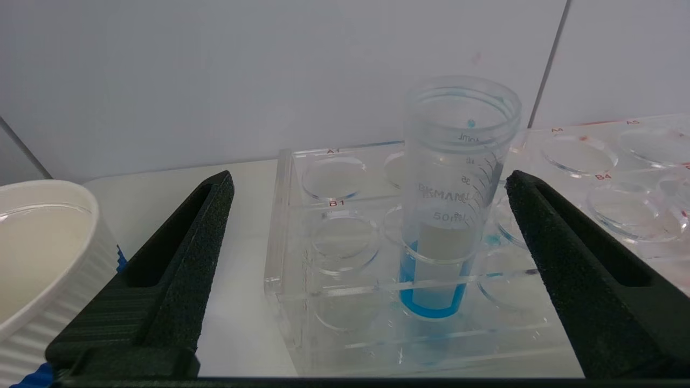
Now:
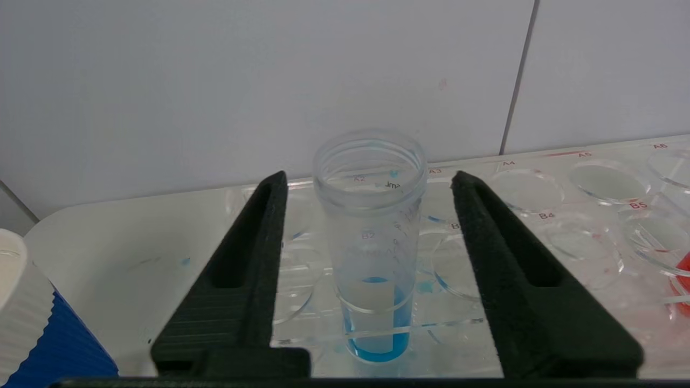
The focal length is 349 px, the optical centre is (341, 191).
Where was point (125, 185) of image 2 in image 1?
[158, 157]
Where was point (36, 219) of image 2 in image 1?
hidden
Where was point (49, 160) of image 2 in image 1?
[83, 132]
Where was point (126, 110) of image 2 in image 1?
[164, 76]
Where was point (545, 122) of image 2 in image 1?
[592, 85]
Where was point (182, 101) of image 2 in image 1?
[221, 66]
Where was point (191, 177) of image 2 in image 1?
[226, 148]
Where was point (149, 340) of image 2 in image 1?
hidden
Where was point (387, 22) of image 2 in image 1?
out of view
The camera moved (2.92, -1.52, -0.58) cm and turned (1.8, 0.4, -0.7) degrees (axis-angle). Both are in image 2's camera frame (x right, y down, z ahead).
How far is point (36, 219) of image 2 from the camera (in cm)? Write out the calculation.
In image 1: hidden, so can't triangulate
Estimated depth ≈ 30.1 cm
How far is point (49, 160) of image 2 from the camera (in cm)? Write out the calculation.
In image 1: (83, 132)
Lens distortion: small
Corrected for the turn = (83, 132) rotated by (-1.8, -0.4, 0.7) degrees = (81, 140)
Disparity in x = 81 - 49 = 32 px
Pixels from centre = 81 - 341 = -260 px
Depth = (focal length · move right - pixels from centre · move ahead) / disparity = (349 · 2.92 - (-260) · (-0.58)) / 32 = (1019.08 - 150.8) / 32 = 868.28 / 32 = 27.1 cm
